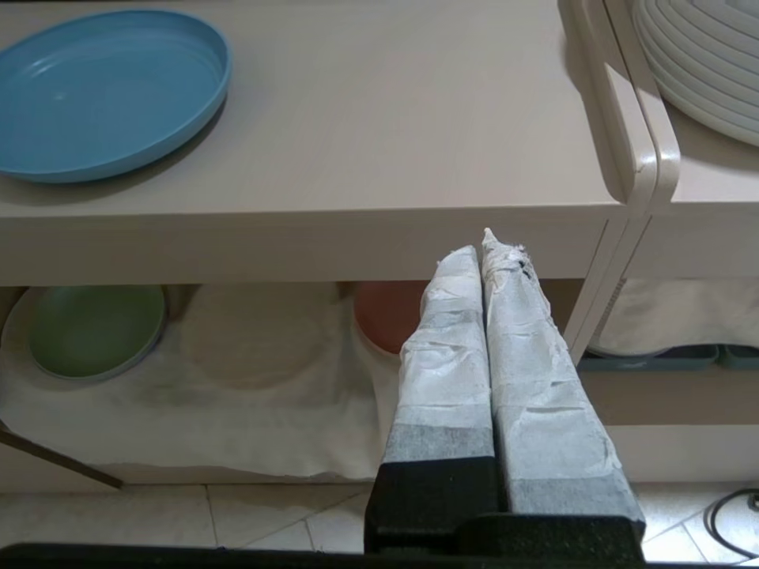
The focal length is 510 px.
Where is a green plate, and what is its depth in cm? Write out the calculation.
Location: (92, 329)
Endpoints: (28, 333), (162, 333)
Size in pixels = 162 - 28 = 134 px
True size ≈ 20.1 cm
Distance from the camera = focal length * true size / size in pixels = 510 * 20.1 / 134 = 76.5 cm
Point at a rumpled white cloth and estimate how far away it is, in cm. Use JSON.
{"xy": [191, 419], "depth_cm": 72.9}
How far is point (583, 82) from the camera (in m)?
0.397
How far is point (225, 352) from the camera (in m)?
0.750
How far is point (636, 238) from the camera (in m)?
0.368
